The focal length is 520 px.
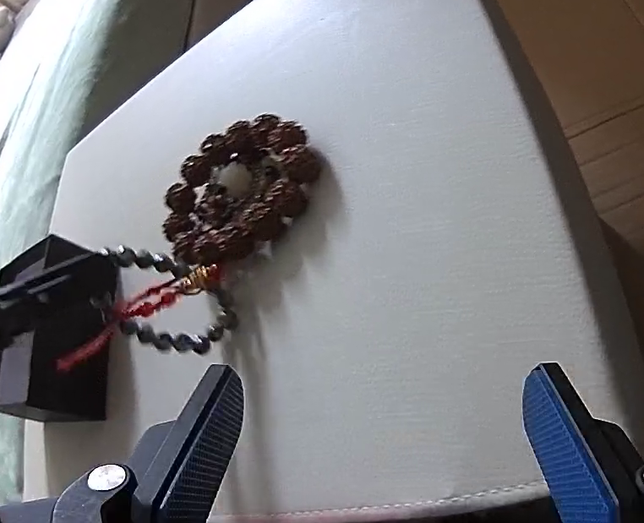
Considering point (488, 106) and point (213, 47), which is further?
point (213, 47)

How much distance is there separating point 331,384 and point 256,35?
259mm

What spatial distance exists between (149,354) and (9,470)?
0.247m

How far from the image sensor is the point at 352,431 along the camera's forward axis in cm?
19.6

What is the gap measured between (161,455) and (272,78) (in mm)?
271

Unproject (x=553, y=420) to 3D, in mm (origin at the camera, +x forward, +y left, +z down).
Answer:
(94, -46, 33)

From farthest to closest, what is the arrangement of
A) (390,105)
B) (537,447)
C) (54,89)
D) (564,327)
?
1. (54,89)
2. (390,105)
3. (564,327)
4. (537,447)

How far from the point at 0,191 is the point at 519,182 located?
767 millimetres

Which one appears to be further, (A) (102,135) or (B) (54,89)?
(B) (54,89)

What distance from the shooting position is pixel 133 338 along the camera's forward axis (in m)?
0.318

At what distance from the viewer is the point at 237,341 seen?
255 mm

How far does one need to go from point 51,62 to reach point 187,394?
790 millimetres

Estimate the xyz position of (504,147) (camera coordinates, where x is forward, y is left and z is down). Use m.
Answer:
(0.192, -0.071, -0.045)

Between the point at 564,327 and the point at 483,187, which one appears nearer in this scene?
the point at 564,327

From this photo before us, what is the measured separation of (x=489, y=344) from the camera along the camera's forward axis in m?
0.171

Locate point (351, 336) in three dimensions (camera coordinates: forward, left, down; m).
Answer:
(0.212, -0.012, 0.031)

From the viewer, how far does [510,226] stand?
7.08 inches

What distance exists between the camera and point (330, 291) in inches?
8.95

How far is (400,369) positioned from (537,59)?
684mm

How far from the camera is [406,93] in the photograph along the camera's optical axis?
0.774 feet

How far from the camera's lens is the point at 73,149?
1.674 ft

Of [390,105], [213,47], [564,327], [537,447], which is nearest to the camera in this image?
[537,447]

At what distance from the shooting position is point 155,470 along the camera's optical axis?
8.5cm
